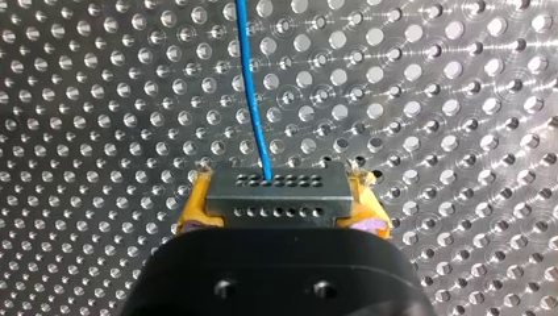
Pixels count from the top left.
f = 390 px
What's the distance to the spot at pixel x=484, y=113 from the camera position?
[1] 22 cm
[2] 44 cm
Answer: 1
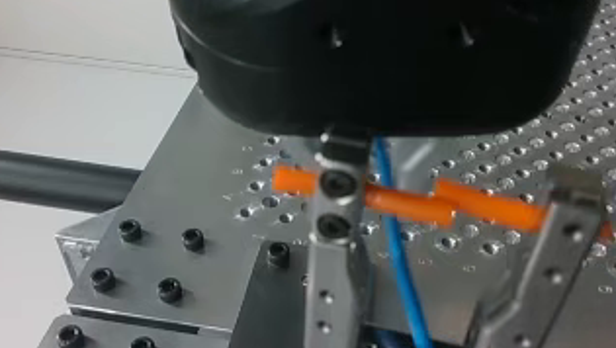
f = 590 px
What's the distance to the spot at pixel x=36, y=221 from the camera position?
[1] 129 cm
[2] 67 cm
[3] 249 cm
Answer: 1
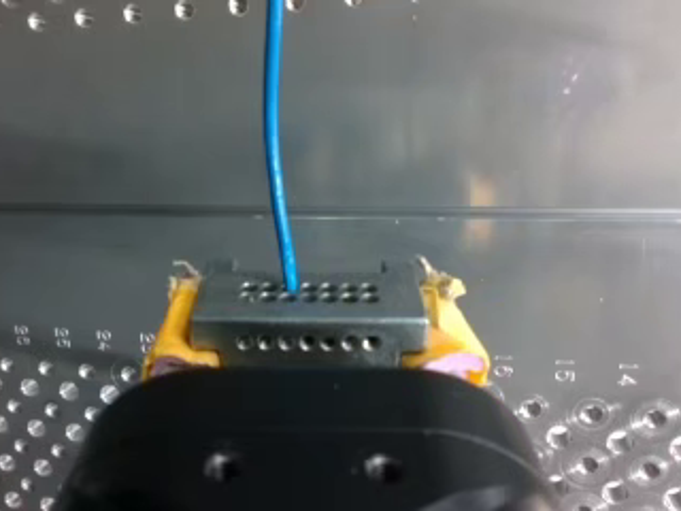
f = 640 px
What's the distance to the spot at pixel x=577, y=407 from the camera position?
[1] 113 cm
[2] 23 cm
[3] 39 cm
[4] 66 cm
Answer: 2
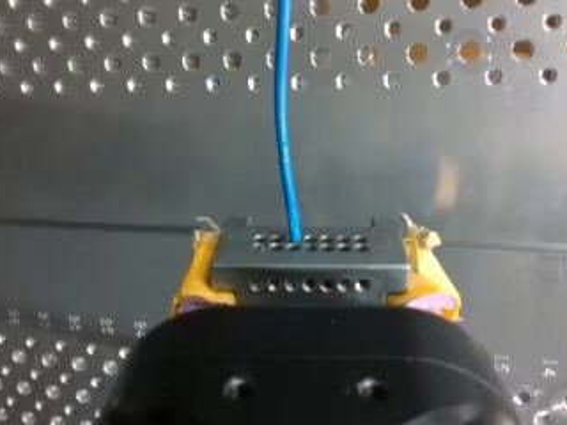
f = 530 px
What's the distance to the spot at pixel x=245, y=262 from the camera position?
[1] 12 cm
[2] 5 cm
[3] 26 cm
[4] 2 cm
Answer: 1
